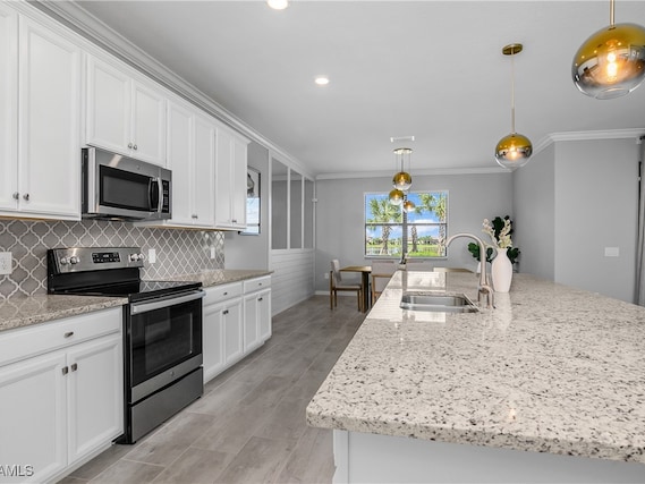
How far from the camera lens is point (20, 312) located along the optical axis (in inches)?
66.8

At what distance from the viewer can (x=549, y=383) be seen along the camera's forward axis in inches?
34.3

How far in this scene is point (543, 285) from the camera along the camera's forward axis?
2.82 meters

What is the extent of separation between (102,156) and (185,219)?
942 millimetres

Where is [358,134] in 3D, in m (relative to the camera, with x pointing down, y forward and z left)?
(-1.46, 5.16, -0.49)

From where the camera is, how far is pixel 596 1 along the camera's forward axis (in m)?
2.32

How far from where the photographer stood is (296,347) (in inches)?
164

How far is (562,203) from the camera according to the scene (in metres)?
5.24

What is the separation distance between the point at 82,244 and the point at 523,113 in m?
4.55

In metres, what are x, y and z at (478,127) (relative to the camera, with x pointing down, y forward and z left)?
(-1.46, 4.88, -1.99)

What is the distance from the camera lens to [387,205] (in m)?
8.04

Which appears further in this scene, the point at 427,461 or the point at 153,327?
the point at 153,327

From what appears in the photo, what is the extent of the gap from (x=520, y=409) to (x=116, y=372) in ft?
6.71

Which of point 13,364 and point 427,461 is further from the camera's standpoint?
point 13,364

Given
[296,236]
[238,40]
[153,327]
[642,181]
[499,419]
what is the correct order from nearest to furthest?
[499,419], [153,327], [238,40], [642,181], [296,236]

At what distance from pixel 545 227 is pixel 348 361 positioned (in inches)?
223

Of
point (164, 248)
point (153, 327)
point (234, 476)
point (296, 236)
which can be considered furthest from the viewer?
point (296, 236)

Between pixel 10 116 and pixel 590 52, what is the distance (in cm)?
243

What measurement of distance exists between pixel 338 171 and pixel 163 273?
529 cm

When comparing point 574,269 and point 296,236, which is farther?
point 296,236

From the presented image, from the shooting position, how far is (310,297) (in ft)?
25.6

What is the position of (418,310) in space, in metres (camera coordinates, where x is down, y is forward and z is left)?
(0.33, 1.85, -0.47)

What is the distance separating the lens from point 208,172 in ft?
11.1
